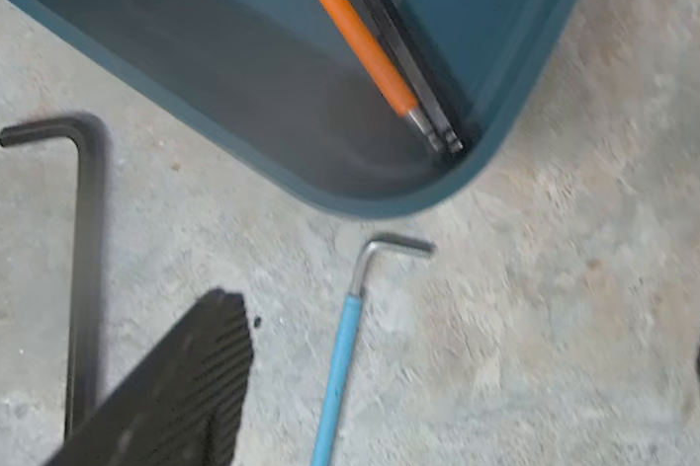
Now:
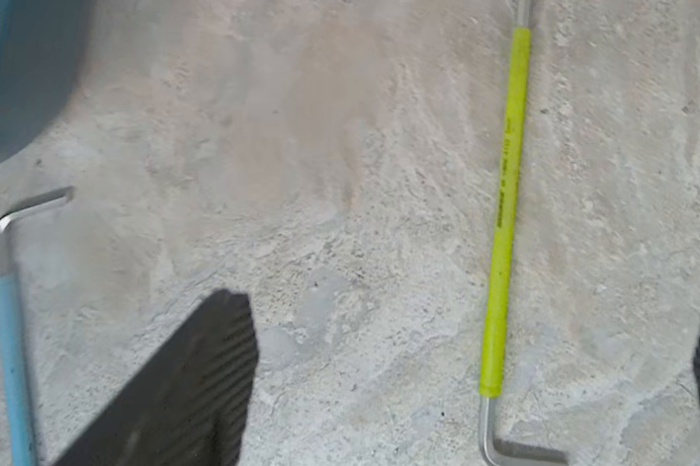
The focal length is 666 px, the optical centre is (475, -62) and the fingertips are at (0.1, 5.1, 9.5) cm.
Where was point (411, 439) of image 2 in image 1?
out of view
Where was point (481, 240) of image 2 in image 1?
out of view
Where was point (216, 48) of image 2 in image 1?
[603, 186]
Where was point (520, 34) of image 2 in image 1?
out of view
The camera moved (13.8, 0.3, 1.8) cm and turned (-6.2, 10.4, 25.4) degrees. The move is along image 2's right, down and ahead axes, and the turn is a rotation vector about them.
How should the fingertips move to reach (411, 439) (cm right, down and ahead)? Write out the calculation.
Match in image 1: out of view, so can't triangulate
Depth by eye ≈ 23.7 cm
Right of the camera ≈ -2.2 cm
Down from the camera ≈ 16.6 cm
From the fingertips = (right, down, depth) - fingertips = (-2.2, 16.6, 23.7) - (0.1, 5.1, 9.5) = (-2.3, 11.5, 14.2) cm
Between the fingers? no
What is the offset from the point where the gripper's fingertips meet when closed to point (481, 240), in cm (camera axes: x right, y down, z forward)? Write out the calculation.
Match in image 1: out of view, so can't triangulate
Depth by eye ≈ 25.2 cm
Right of the camera ≈ 0.2 cm
Down from the camera ≈ 10.6 cm
From the fingertips = (right, down, depth) - fingertips = (0.2, 10.6, 25.2) - (0.1, 5.1, 9.5) = (0.1, 5.5, 15.7) cm
Between the fingers? no
